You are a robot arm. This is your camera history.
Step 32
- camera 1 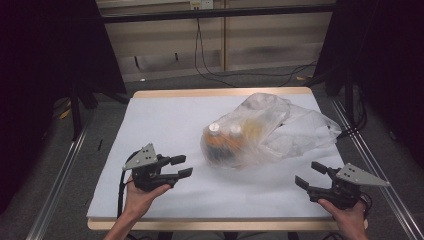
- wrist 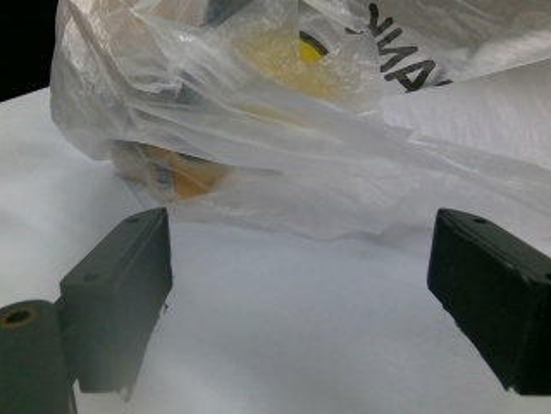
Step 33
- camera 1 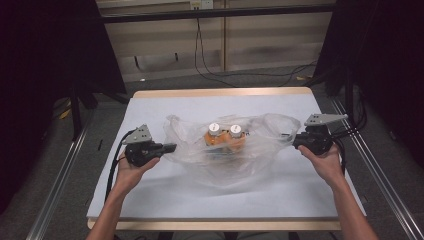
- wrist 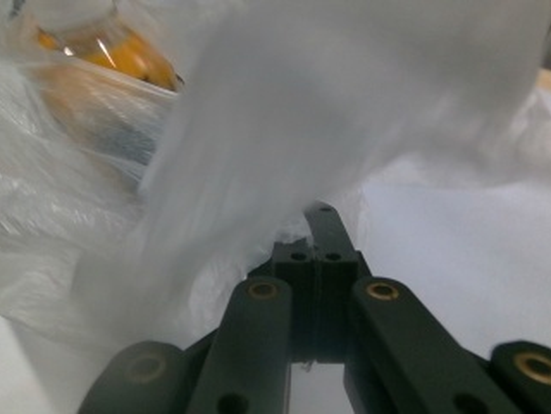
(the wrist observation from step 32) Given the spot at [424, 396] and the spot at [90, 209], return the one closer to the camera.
The spot at [424, 396]
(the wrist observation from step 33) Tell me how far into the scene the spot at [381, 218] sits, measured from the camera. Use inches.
Around 10.0 inches
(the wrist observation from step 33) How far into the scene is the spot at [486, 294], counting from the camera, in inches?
Around 8.3 inches
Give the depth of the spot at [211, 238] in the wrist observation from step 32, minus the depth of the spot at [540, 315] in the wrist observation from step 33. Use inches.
2.1 inches
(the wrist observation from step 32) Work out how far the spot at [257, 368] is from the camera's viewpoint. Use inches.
Around 7.0 inches
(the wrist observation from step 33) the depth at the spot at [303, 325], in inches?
Around 3.2 inches
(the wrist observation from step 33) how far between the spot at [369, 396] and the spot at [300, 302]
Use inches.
Around 0.9 inches
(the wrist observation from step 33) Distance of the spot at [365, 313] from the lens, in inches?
Around 2.6 inches
